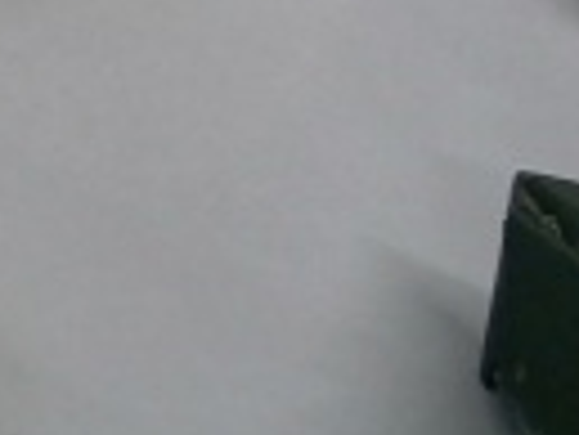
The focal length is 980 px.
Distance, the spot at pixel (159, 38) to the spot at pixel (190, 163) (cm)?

Roughly 1.9 cm.

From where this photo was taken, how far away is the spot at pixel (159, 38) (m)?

It's roughly 0.126 m from the lens.

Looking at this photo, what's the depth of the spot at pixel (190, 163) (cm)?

It's roughly 12.0 cm from the lens.

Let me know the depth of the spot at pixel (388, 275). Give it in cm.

Roughly 12.0 cm.

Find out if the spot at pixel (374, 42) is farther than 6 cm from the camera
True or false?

true

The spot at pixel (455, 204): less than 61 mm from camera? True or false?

false

